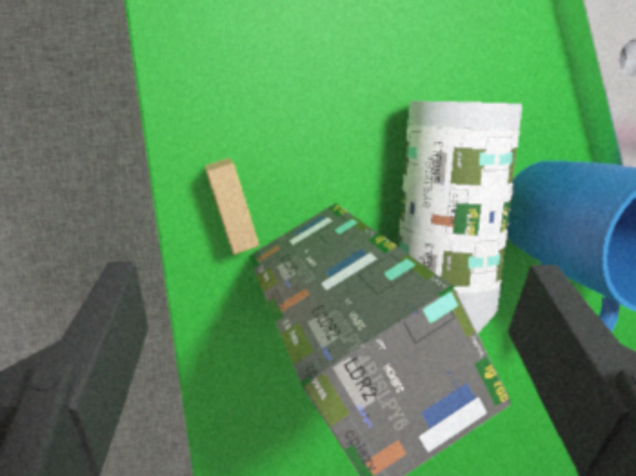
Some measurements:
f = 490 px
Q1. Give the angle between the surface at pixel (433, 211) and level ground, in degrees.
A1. ~51 deg

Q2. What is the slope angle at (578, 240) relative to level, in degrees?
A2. ~89 deg

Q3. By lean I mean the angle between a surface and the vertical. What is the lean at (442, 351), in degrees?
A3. ~90 deg

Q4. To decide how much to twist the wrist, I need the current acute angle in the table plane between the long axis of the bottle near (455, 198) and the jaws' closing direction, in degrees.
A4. ~88 deg

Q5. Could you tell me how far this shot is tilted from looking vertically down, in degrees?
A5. ~22 deg

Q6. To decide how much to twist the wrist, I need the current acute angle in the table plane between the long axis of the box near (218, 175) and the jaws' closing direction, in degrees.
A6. ~74 deg

